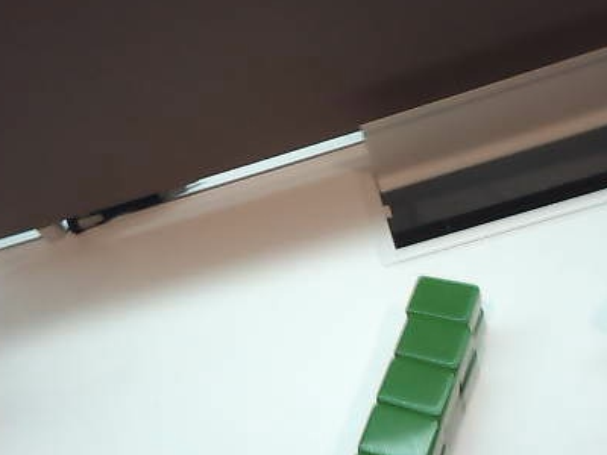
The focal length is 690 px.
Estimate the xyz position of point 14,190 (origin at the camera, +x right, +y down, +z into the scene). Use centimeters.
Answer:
(-25.6, -3.3, 62.8)

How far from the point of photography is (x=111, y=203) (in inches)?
25.81

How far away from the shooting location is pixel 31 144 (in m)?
0.591

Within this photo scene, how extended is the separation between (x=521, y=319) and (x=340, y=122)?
24.1cm

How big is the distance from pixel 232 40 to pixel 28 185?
23.4 centimetres

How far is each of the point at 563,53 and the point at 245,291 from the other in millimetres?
341

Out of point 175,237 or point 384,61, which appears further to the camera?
point 175,237

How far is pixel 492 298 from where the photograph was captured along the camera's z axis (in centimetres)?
50.1

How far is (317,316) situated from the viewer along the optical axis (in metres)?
0.537

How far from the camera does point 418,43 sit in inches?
22.13

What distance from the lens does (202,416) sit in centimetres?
50.8

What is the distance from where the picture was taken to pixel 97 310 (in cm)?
61.5

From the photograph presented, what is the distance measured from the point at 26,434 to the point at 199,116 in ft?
0.949

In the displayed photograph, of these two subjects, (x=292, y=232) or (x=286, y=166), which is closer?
(x=292, y=232)

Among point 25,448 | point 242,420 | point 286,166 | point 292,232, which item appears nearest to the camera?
point 242,420

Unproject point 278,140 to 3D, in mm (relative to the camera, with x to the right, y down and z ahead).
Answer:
(-22, -79, 622)

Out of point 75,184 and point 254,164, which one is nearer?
point 75,184

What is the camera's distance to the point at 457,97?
0.570 m

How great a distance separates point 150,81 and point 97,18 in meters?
0.065

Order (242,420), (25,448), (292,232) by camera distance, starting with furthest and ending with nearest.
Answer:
(292,232) → (25,448) → (242,420)

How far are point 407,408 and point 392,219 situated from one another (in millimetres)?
204

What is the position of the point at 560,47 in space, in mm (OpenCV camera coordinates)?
(220, -154, 584)

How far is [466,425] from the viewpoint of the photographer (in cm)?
44.3
